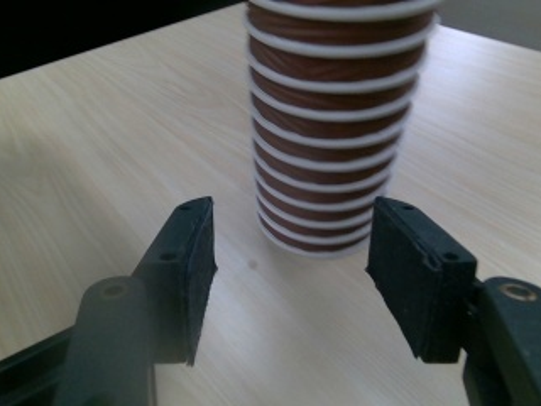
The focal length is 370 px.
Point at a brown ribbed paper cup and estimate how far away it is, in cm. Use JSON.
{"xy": [335, 51], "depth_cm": 14.2}
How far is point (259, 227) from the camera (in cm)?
25.4
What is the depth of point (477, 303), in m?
0.070
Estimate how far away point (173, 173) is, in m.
0.298
